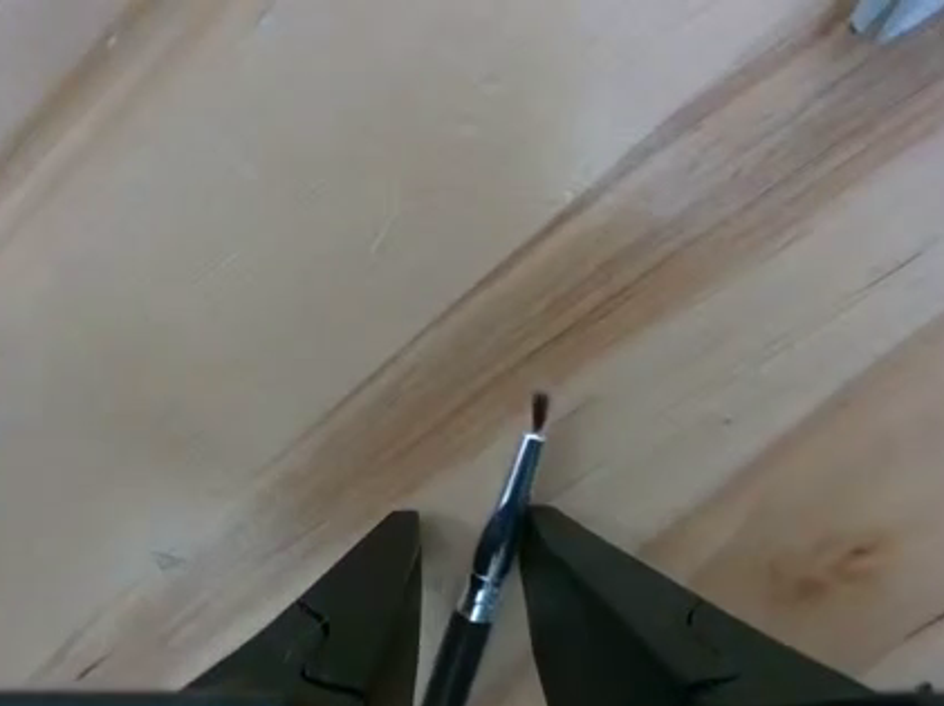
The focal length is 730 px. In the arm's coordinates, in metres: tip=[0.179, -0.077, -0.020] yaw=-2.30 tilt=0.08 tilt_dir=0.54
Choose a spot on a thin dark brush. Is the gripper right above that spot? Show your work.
Thin dark brush: pixel (489, 572)
Where the gripper would land: (474, 537)
Offset right in the image ~ 0.002 m
Offset up in the image ~ -0.004 m
Image right, in the arm's axes = (cos(yaw), sin(yaw)) = (cos(-2.30), sin(-2.30)) = (-0.666, -0.746)
Image up, in the arm's axes = (-sin(yaw), cos(yaw)) = (0.746, -0.666)
Move = offset right * image right + offset up * image up = 0.002 * (-0.666, -0.746) + (-0.004) * (0.746, -0.666) = (-0.004, 0.001) m
Target = tip + move = (0.179, -0.077) + (-0.004, 0.001) = (0.175, -0.076) m
Length of the move = sqrt((-0.004)**2 + 0.001**2) = 0.004 m
Lined up (within 0.02 m)? 0.004 < 0.02, so yes
